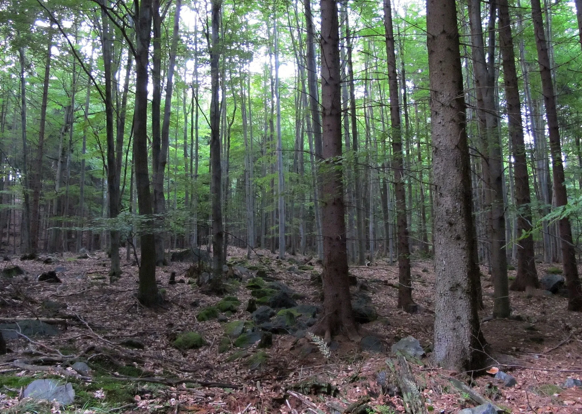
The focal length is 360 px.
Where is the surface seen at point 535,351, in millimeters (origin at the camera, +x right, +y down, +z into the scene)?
(3274, 1939, 4852)

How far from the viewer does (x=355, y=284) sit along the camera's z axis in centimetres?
1116

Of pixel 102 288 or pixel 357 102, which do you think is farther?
pixel 357 102

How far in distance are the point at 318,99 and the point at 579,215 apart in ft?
29.3

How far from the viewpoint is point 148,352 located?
18.2 feet

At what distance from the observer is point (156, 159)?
11883 millimetres

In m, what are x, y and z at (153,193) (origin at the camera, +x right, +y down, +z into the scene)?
(-4.54, -0.45, 11.98)

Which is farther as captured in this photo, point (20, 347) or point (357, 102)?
point (357, 102)

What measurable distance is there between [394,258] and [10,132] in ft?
80.8

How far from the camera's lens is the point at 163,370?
4.77m

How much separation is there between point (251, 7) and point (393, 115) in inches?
258

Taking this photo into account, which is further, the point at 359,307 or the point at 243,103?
the point at 243,103

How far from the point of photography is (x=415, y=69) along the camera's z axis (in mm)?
15602

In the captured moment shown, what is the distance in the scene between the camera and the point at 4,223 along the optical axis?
28.9 meters

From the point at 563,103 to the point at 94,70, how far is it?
643 inches

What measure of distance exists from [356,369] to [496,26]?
30.2ft

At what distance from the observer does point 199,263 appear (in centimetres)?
1098

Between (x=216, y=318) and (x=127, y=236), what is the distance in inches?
105

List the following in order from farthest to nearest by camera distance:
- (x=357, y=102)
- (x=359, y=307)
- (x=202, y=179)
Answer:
(x=357, y=102) → (x=202, y=179) → (x=359, y=307)

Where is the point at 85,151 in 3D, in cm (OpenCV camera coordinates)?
(-1227, -331, 2159)

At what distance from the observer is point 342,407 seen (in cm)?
352

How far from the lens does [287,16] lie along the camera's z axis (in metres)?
16.3

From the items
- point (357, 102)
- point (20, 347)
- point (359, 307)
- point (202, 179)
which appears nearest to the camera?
point (20, 347)
